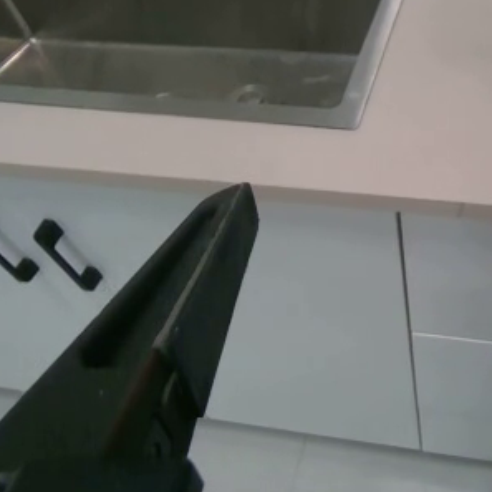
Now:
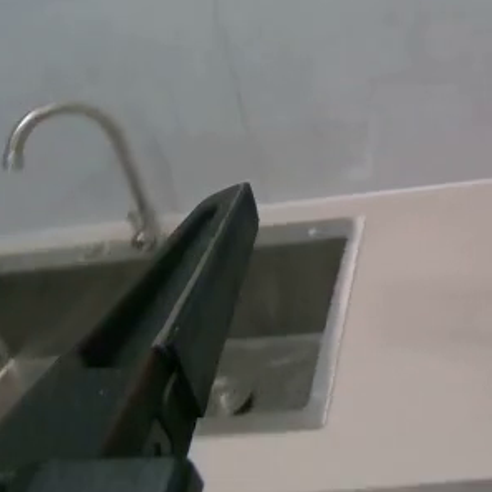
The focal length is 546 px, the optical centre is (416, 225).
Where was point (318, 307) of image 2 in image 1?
[365, 23]
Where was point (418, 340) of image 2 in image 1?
[479, 57]
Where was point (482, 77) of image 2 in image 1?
out of view
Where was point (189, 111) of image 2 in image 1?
out of view
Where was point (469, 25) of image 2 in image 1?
out of view
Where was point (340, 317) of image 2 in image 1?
[389, 19]
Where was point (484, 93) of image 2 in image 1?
out of view
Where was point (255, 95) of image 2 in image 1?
out of view
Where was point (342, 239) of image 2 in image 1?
out of view
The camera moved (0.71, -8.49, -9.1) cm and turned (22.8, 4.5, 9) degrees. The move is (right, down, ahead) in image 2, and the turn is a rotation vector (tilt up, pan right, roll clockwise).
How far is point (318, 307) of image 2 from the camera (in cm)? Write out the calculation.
In image 1: (365, 23)
Lens distortion: small
Corrected for the turn = (365, 23) rotated by (-22.8, -4.5, -9) degrees = (312, 260)
Disparity in y = 260 - 307 = -47 px
Pixels from centre = 260 - 225 = 35 px
Depth = (focal length × move down - pixels from centre × move ahead) / disparity = (546 × (-8.49) - 35 × (-9.1)) / (-47) = (-4635.54 - (-318.5)) / (-47) = -4317.04 / (-47) = 91.9 cm
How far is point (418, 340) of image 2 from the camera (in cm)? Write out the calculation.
In image 1: (479, 57)
Lens distortion: small
Corrected for the turn = (479, 57) rotated by (-22.8, -4.5, -9) degrees = (425, 275)
Disparity in y = 275 - 340 = -65 px
Pixels from centre = 275 - 225 = 50 px
Depth = (focal length × move down - pixels from centre × move ahead) / disparity = (546 × (-8.49) - 50 × (-9.1)) / (-65) = (-4635.54 - (-455)) / (-65) = -4180.54 / (-65) = 64.3 cm
